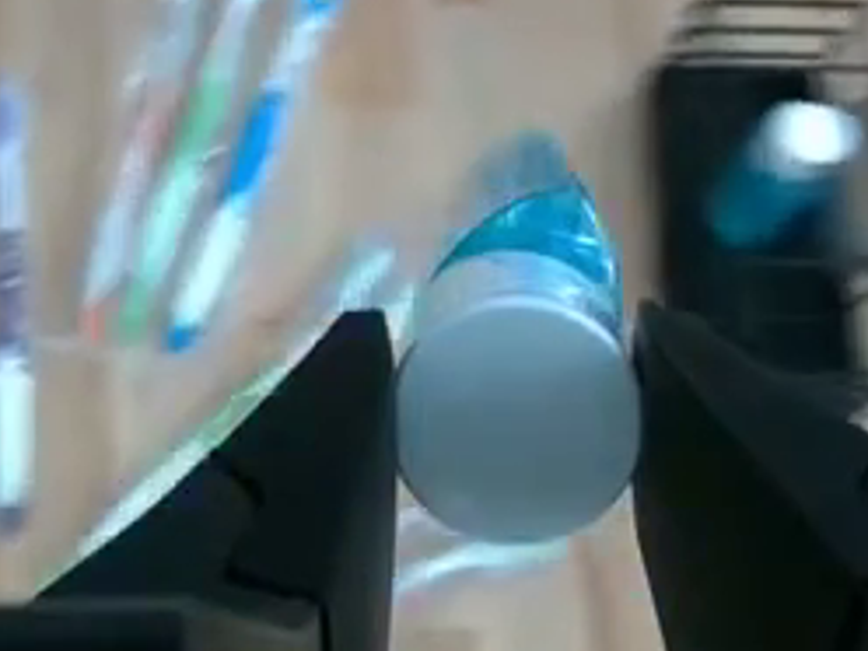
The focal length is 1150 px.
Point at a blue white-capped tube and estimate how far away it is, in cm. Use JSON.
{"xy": [803, 145], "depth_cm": 40.4}
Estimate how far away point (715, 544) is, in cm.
8.0
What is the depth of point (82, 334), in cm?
46.4
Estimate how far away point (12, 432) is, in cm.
44.6
